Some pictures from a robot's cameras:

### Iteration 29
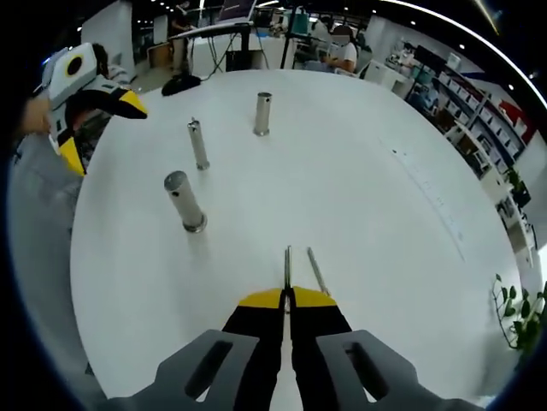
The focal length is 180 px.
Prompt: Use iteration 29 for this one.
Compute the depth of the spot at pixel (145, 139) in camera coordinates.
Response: around 23.0 cm


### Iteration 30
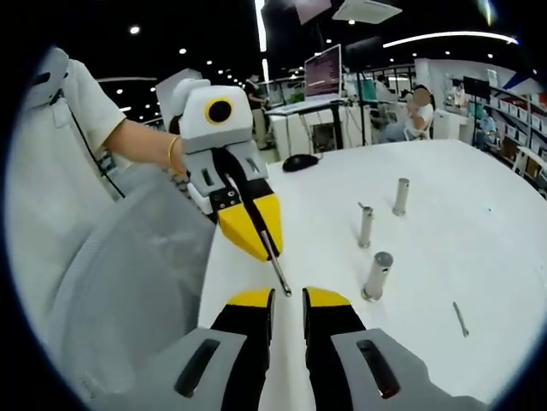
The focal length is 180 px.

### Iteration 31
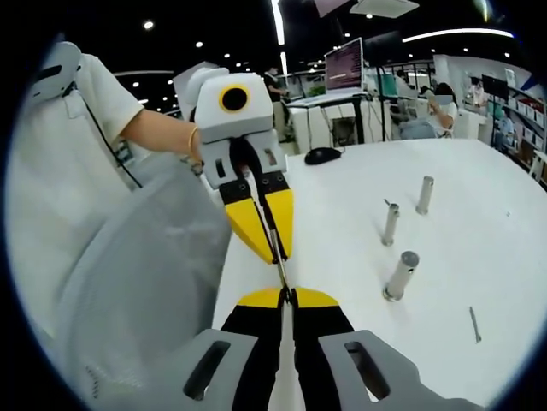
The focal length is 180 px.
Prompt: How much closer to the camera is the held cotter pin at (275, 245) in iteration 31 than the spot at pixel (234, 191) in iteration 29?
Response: 8.6 cm

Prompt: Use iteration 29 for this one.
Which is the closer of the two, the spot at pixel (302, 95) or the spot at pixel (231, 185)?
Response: the spot at pixel (231, 185)


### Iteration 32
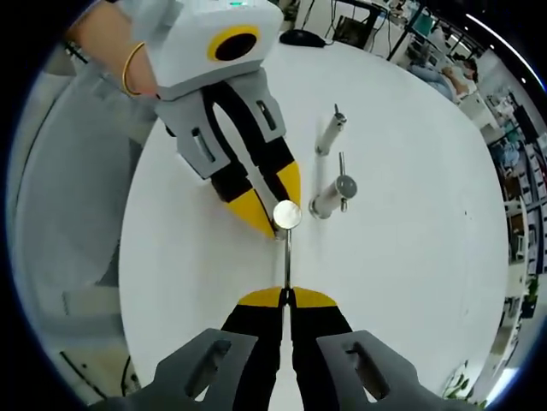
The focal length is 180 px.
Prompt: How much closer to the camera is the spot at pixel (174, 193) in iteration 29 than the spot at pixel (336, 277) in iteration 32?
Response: 6.1 cm

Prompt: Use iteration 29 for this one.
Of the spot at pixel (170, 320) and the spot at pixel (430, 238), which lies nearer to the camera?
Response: the spot at pixel (170, 320)

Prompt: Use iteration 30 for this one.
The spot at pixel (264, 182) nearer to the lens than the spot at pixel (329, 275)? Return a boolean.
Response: true

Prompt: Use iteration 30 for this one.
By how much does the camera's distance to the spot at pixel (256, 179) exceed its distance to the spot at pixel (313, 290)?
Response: around 5.6 cm

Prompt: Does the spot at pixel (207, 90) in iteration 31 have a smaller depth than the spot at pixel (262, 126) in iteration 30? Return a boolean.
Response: true

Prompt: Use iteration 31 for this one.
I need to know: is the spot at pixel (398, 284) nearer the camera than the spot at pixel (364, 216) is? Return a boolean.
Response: true

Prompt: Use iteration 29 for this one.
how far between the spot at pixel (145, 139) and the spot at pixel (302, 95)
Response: around 35.7 cm

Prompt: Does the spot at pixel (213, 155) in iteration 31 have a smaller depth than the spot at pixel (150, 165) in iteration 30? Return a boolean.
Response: true

